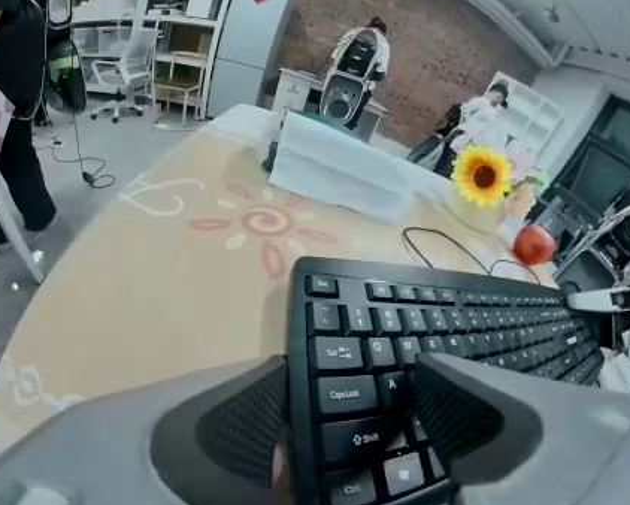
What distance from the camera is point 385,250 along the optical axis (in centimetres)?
21.9

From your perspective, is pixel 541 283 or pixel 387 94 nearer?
pixel 541 283

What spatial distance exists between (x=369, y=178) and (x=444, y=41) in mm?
3384

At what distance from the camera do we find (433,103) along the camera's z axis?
2.453m

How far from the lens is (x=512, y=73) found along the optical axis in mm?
1895

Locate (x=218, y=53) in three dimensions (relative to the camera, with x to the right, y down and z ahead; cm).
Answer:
(-105.6, -197.0, 177.1)

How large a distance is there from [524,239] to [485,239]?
0.281 ft

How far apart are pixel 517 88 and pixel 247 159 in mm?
3508

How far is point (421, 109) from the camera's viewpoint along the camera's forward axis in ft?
8.319

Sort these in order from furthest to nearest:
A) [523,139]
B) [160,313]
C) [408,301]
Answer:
1. [523,139]
2. [408,301]
3. [160,313]

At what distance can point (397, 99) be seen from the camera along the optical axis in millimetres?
2486

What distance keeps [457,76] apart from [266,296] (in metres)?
3.637

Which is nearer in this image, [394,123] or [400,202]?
[400,202]

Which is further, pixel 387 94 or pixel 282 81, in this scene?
pixel 387 94

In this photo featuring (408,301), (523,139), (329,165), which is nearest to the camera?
(408,301)

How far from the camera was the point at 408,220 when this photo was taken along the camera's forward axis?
28.2 cm

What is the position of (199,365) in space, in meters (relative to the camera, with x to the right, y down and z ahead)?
(-0.060, 0.057, 0.106)

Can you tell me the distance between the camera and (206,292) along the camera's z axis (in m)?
0.137

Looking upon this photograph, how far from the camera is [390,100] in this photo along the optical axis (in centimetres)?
250.9

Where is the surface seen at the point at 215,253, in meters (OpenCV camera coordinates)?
(-0.071, 0.001, 0.159)

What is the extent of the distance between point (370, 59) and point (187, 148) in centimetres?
191.6

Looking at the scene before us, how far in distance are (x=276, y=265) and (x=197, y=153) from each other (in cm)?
18.5

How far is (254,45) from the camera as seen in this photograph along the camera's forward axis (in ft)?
5.679
